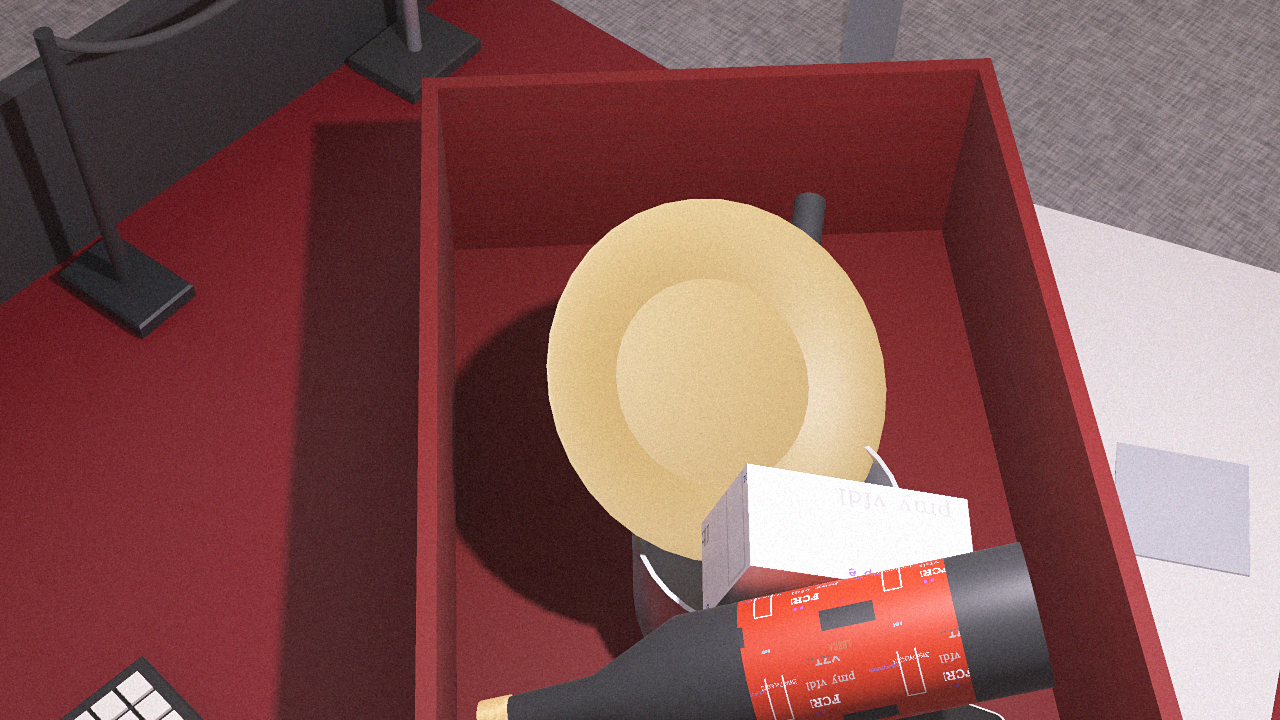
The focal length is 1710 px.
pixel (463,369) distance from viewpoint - 4.1 feet
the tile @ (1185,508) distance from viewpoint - 3.9 feet
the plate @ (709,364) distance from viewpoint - 3.5 feet
